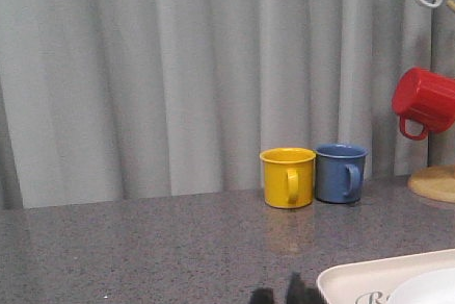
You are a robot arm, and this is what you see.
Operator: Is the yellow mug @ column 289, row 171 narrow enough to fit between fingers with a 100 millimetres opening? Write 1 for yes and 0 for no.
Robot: 1
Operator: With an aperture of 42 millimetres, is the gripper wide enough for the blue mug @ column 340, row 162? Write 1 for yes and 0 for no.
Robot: 0
